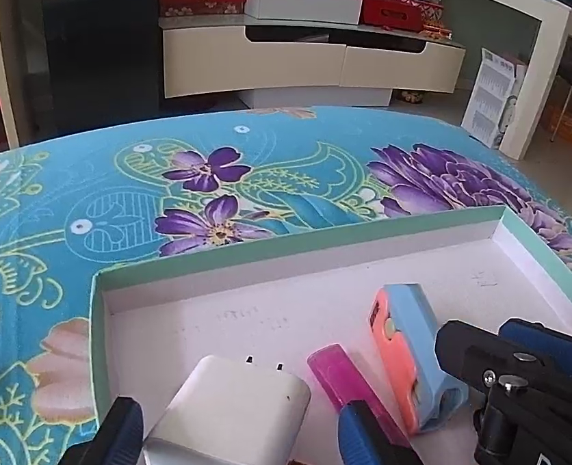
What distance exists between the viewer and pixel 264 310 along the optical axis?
221 mm

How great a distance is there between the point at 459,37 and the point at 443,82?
43.3 centimetres

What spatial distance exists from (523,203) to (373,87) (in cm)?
138.6

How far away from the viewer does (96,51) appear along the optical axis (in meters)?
1.016

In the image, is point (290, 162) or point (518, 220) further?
point (290, 162)

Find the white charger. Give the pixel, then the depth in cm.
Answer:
(230, 436), 10.5 cm

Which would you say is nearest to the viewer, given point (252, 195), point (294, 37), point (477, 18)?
point (252, 195)

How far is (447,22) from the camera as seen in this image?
1.817 m

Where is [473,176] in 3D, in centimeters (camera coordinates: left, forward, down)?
(-18.2, 37.9, -5.9)

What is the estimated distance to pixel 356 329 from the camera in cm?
21.9

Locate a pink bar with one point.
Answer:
[353, 395]

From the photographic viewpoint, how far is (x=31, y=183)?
0.927ft

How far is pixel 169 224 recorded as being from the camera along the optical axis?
0.269 metres

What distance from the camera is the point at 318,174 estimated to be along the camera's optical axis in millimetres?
337

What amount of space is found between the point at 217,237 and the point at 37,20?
129.9cm

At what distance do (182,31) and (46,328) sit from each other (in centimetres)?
114.1

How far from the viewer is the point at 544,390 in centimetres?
8.2

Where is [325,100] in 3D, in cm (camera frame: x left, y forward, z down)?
(-15.8, 156.4, -50.9)

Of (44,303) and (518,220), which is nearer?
(44,303)
